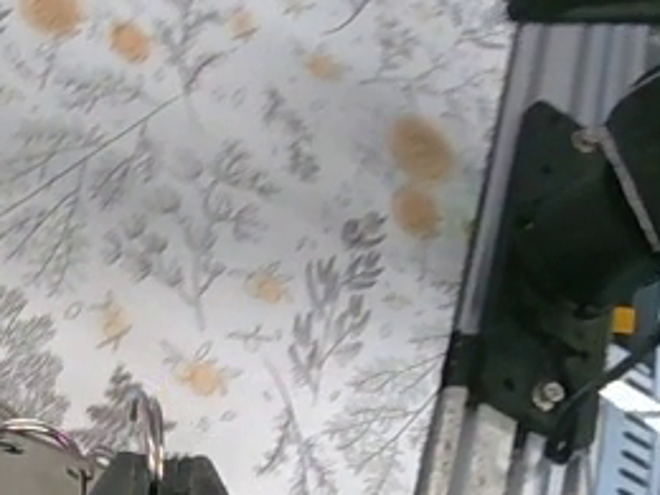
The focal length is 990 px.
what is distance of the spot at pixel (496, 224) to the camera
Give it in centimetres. 53.6
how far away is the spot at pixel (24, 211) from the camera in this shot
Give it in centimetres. 39.5
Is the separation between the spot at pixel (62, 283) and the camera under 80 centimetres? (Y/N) Y.
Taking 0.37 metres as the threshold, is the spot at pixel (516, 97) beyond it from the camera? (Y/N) Y.
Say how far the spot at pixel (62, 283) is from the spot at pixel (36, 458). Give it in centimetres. 25.2
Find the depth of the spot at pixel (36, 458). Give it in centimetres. 14.6
